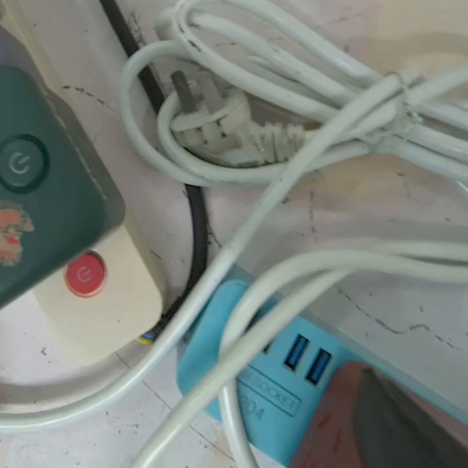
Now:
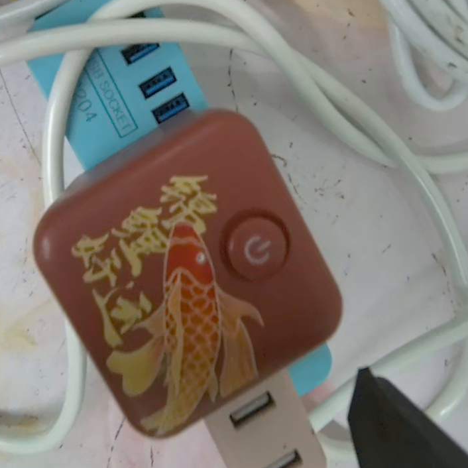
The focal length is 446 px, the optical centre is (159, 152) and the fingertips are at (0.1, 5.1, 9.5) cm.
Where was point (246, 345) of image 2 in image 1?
out of view
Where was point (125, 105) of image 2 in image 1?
[281, 387]
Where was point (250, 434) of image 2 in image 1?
out of view
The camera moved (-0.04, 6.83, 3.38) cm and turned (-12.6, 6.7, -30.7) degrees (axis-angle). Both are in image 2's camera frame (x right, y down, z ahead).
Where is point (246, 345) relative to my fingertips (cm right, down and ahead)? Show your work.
In image 1: out of view, so can't triangulate
Estimated depth ≈ 10.0 cm
Right of the camera ≈ 2.0 cm
Down from the camera ≈ 4.0 cm
Offset = (right, down, depth) - fingertips = (2.0, 4.0, 10.0) - (0.1, 5.1, 9.5) = (1.9, -1.1, 0.5) cm
Would the fingertips close on that exact spot? maybe
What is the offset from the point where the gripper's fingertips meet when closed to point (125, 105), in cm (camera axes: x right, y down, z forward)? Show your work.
In image 1: (281, 387)
Lens distortion: small, but non-square pixels can throw off triangulation
Estimated depth ≈ 15.4 cm
Right of the camera = (x - centre x) * depth / focal length = (125 - 159) * 15.4 / 446 = -1.2 cm
Down from the camera = (y - centre y) * depth / focal length = (105 - 152) * 15.4 / 446 = -1.6 cm
Offset = (right, down, depth) - fingertips = (-1.2, -1.6, 15.4) - (0.1, 5.1, 9.5) = (-1.3, -6.7, 5.9) cm
Would the fingertips close on that exact spot? no
